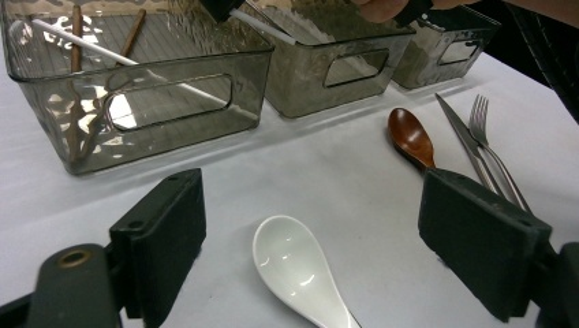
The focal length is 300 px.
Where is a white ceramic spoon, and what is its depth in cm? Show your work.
Location: (301, 274)
Edge pixels: (273, 292), (329, 265)
Size in the image = √((329 - 273)² + (292 - 265)²) = 62 px
True size ≈ 3.8 cm
Distance from the camera = focal length · true size / size in the image = 300 · 3.8 / 62 = 18.4 cm
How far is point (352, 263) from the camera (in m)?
0.196
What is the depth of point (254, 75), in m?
0.223
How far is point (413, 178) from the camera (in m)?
0.265
